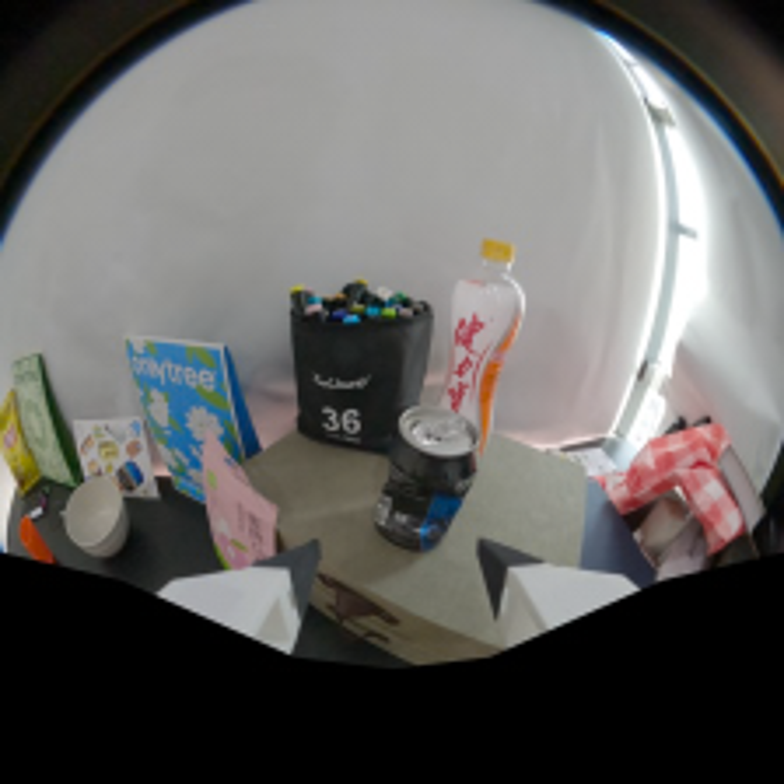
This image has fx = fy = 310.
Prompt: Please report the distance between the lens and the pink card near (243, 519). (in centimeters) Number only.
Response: 26.0

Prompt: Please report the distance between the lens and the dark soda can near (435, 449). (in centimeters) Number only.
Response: 18.5

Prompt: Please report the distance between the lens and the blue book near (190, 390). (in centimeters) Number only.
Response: 29.4

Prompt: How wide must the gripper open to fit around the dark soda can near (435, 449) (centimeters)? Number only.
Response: 5.3

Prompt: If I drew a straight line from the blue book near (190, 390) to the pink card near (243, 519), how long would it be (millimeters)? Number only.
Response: 156

